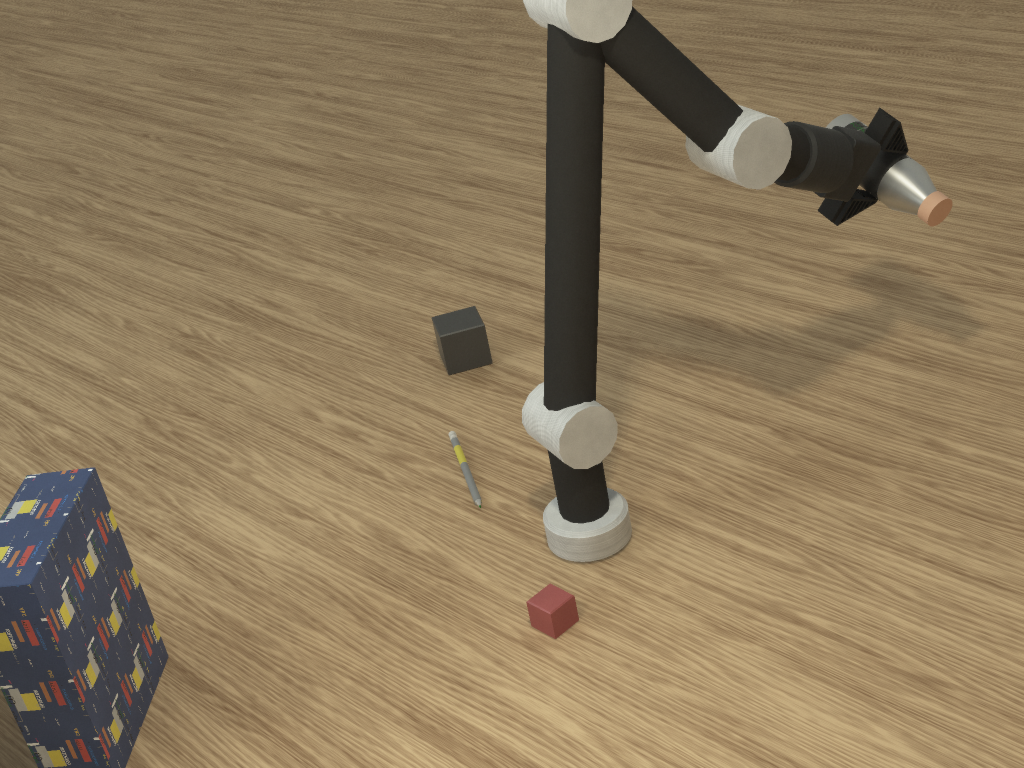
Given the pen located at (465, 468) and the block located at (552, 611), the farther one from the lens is the pen.
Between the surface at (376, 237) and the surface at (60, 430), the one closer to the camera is the surface at (60, 430).
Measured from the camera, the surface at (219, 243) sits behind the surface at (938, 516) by 83 centimeters.
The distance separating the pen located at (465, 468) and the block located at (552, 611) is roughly 28 centimeters.
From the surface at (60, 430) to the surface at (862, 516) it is 95 centimeters.
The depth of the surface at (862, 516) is 128 centimeters.
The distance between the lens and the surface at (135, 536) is 146 centimeters.
